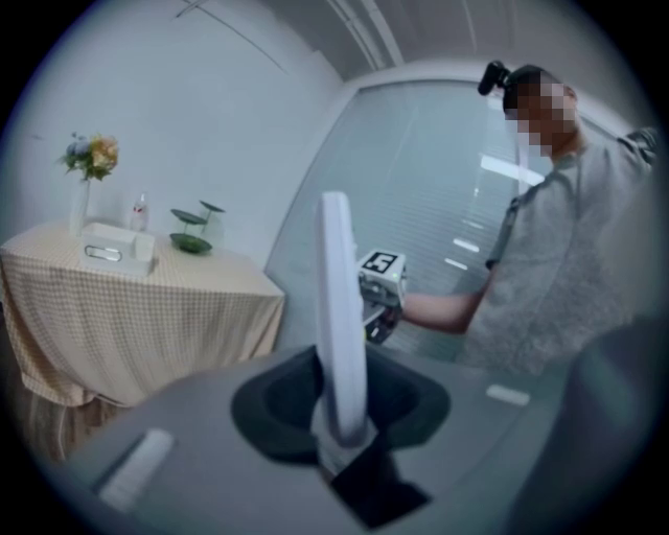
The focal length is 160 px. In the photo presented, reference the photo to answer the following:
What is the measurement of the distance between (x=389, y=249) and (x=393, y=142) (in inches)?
22.01

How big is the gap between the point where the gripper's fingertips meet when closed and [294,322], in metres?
0.742

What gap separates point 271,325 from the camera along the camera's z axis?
762 mm

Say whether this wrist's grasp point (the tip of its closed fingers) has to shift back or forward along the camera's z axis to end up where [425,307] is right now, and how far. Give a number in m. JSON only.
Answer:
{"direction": "forward", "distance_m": 0.198}

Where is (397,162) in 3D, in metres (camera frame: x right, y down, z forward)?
(0.279, -0.481, 0.615)

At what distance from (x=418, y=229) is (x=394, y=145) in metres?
0.464

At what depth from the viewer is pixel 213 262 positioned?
0.679m

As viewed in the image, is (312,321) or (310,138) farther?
(310,138)

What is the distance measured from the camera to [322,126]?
0.890 m

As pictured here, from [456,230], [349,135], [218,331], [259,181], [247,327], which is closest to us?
[456,230]

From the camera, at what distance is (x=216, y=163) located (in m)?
0.710

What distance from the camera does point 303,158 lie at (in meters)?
0.927

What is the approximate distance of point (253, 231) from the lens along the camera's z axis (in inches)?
38.80

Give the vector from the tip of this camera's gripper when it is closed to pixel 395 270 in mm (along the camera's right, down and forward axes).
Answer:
(85, -49, 130)

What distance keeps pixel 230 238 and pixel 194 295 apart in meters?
0.627

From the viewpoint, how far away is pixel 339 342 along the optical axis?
7.9 centimetres

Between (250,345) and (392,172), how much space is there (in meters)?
1.095

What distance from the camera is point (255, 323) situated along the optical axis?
2.291 feet

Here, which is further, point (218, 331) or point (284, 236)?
point (284, 236)

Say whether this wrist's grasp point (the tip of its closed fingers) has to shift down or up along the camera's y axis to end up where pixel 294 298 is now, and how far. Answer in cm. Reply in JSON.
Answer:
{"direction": "down", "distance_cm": 10.7}

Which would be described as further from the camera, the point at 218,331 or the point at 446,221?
the point at 218,331

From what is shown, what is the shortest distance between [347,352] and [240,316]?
2.324 ft

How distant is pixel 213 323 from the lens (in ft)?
1.709

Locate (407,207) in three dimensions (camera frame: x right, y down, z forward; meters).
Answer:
(0.279, -0.239, 0.572)

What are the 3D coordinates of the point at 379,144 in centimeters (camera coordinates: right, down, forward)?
(22.3, -63.4, 67.5)

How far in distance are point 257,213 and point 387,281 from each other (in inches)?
40.17

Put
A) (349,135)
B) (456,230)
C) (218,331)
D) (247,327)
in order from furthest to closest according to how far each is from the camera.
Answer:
(349,135) → (247,327) → (218,331) → (456,230)
